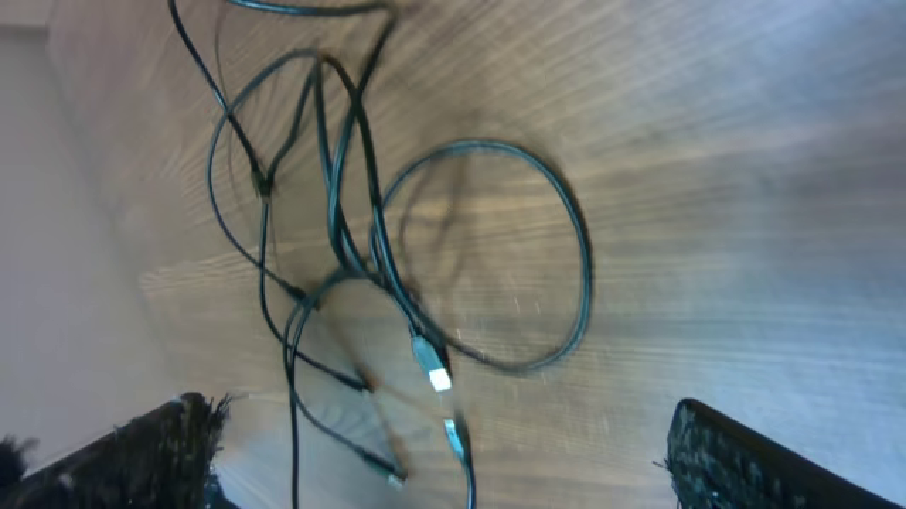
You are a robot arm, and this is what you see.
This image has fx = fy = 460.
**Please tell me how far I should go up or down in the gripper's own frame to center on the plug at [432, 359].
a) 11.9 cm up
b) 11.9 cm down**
b

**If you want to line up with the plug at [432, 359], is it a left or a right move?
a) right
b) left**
b

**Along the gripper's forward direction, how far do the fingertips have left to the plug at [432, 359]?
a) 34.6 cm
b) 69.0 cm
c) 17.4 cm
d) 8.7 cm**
c

